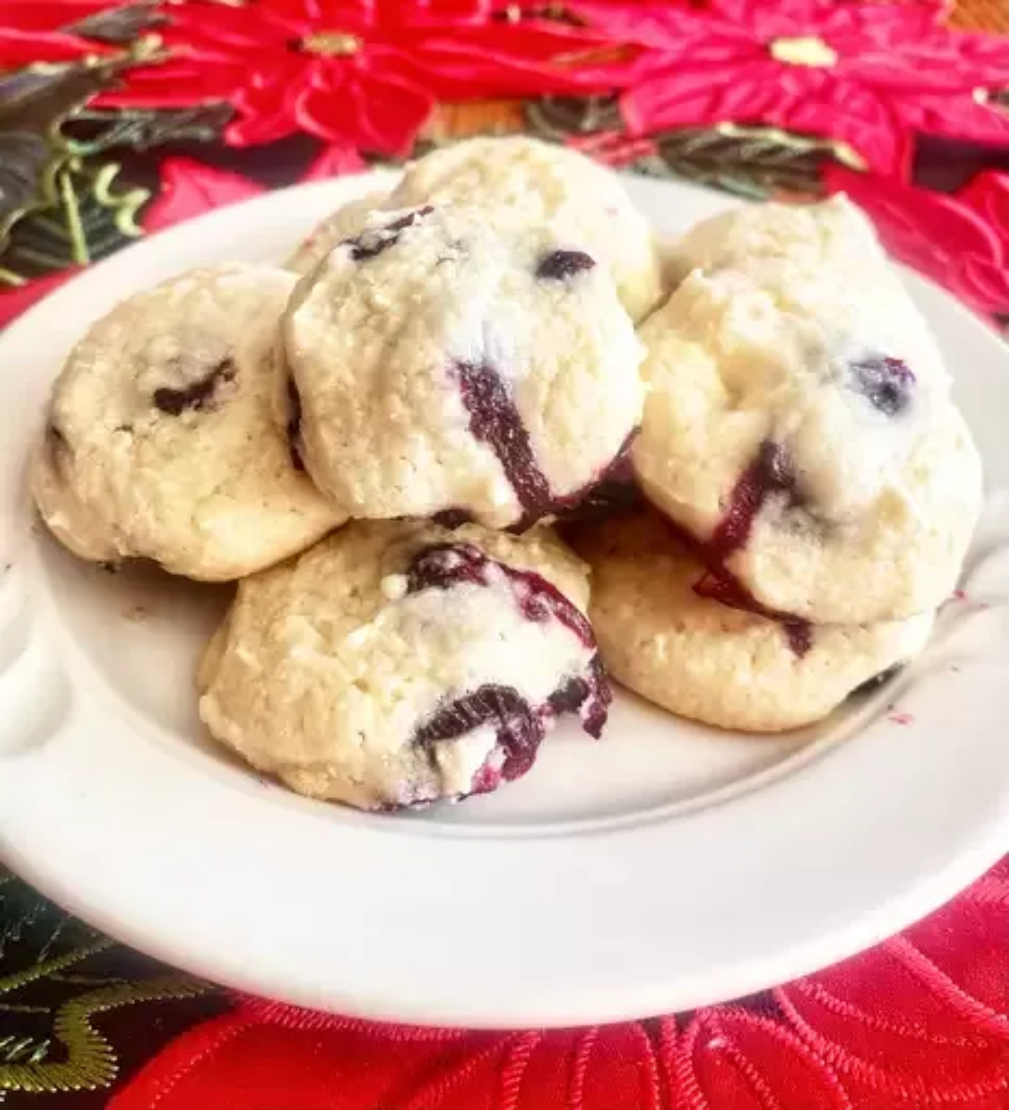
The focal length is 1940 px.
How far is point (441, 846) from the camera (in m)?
0.301
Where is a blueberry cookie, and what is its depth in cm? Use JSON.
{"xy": [808, 430], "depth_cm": 31.1}
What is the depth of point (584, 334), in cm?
30.7
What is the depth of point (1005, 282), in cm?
44.7
